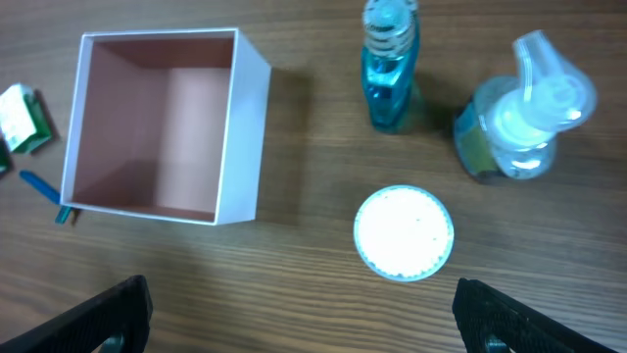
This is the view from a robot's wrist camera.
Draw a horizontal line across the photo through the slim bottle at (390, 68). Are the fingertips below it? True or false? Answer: True
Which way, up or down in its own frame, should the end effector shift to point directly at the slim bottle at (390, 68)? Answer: Up
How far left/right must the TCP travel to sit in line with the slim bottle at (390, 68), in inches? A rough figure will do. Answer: Right: 2 inches
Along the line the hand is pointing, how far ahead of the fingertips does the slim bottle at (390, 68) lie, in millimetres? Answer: 161 millimetres
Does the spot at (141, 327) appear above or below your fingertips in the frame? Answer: Below
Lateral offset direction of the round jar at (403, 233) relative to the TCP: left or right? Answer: Right
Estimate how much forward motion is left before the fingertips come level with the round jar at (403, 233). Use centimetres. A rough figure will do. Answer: 16 centimetres
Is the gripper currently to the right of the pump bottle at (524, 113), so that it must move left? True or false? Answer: False
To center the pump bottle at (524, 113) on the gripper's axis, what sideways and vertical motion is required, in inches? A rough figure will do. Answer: Right: 5 inches, up: 1 inch
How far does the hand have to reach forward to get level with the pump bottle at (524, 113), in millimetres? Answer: 117 millimetres
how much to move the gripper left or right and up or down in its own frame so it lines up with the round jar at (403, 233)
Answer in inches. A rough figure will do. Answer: Right: 3 inches, down: 3 inches
